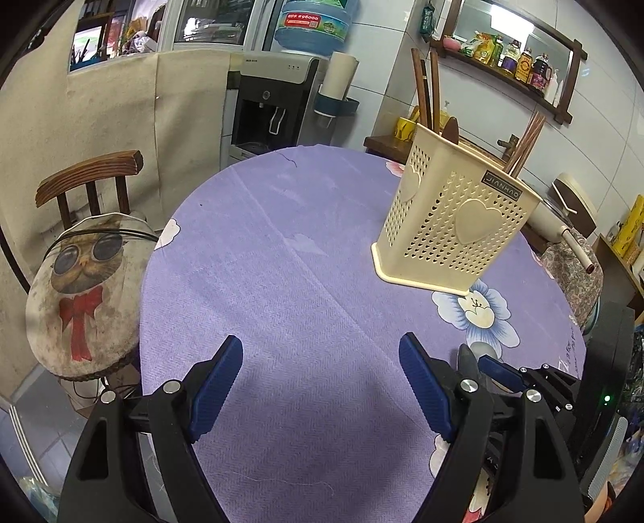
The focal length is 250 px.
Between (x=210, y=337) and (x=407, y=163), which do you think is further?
(x=407, y=163)

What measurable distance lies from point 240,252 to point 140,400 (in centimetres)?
18.5

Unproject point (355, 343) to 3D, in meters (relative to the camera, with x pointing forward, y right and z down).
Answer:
(0.193, 0.027, 0.059)

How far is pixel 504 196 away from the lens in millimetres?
173

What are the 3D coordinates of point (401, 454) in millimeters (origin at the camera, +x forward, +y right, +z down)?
(132, 56, 129)

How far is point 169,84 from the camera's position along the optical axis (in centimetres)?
50.9

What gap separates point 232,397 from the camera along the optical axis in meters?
0.14

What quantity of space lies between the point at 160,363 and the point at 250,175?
30.2 centimetres

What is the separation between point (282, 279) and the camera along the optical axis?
0.22 metres

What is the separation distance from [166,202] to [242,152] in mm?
363

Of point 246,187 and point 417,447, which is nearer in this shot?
point 417,447

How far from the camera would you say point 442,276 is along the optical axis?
0.831ft

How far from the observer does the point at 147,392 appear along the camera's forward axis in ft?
0.40

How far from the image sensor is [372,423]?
0.15 m

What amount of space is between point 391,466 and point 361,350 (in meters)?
0.10

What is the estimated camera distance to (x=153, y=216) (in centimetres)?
78.0

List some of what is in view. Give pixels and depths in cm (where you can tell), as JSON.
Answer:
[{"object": "holder", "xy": [450, 234], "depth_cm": 21.0}, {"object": "wooden chair", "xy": [88, 173]}, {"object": "water dispenser", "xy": [273, 100]}, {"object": "cat-print cushion", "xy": [88, 281]}]
